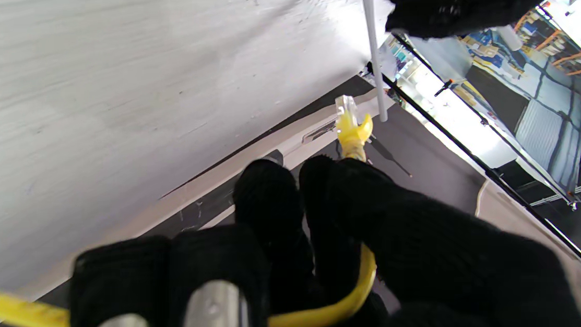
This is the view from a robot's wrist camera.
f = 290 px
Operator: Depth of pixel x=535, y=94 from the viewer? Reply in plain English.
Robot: It's about 70.7 inches away.
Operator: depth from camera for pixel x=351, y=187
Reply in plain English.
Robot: The camera is 3.2 inches from pixel x=351, y=187.
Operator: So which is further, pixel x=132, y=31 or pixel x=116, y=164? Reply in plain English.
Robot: Pixel x=116, y=164 is further away.
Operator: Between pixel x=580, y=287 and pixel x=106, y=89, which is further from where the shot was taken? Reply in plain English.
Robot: Pixel x=580, y=287, it's more distant.
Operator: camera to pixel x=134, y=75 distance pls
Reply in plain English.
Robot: 9.2 inches from the camera.
